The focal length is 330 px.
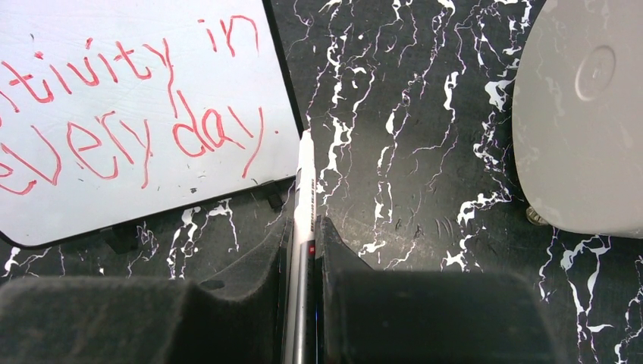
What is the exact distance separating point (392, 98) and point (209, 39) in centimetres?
21.6

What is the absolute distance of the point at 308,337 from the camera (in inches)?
3.87

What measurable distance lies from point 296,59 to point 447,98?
18.4 cm

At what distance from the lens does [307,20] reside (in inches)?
16.20

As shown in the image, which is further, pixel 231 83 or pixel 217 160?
pixel 217 160

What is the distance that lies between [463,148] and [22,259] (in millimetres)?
480

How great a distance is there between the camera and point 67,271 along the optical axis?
13.08 inches

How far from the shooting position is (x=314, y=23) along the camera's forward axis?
40.9 centimetres

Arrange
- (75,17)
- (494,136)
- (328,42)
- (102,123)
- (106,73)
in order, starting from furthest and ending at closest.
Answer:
(328,42), (494,136), (102,123), (106,73), (75,17)

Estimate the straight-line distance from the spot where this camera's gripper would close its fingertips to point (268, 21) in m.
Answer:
0.164

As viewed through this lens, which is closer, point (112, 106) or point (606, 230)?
point (606, 230)

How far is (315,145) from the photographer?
1.194 ft

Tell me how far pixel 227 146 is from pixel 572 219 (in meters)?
0.283

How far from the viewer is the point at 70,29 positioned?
21.5cm

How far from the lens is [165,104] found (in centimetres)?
25.7

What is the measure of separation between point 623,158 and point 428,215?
16.4 cm

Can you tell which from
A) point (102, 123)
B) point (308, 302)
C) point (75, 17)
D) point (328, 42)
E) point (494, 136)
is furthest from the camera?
point (328, 42)

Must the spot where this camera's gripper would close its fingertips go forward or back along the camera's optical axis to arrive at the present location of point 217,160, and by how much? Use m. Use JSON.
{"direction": "forward", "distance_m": 0.147}

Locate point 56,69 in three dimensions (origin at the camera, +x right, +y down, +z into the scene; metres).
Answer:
(-0.186, -0.081, 0.228)

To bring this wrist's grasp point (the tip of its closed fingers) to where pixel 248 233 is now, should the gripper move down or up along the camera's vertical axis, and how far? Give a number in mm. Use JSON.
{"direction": "down", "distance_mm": 32}

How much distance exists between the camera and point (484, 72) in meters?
0.385

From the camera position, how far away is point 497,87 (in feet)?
1.242

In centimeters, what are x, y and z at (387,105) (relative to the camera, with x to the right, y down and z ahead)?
(7.5, -9.2, 37.6)

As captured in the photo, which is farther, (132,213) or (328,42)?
(328,42)

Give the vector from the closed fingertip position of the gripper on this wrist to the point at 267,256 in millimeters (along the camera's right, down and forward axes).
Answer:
(-8, 3, -52)

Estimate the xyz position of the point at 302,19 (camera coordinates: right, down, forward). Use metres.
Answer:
(-0.024, -0.209, 0.412)
